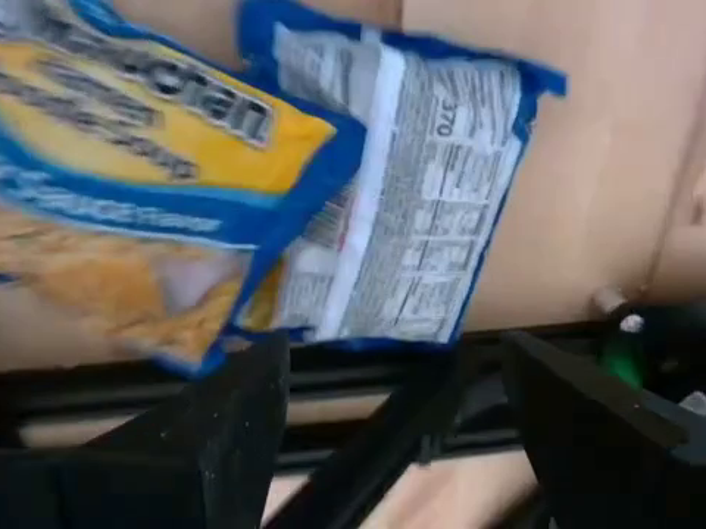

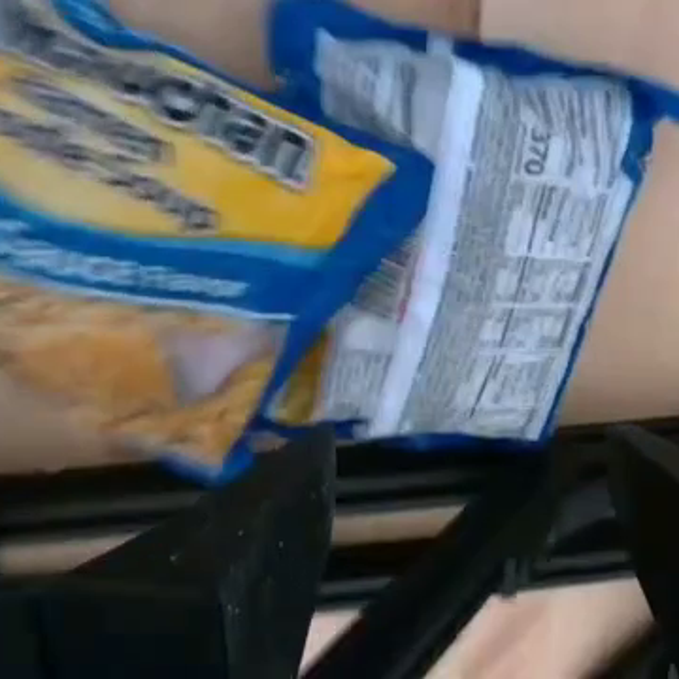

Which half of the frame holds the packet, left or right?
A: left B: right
A: left
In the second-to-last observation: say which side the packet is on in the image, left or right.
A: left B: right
A: left
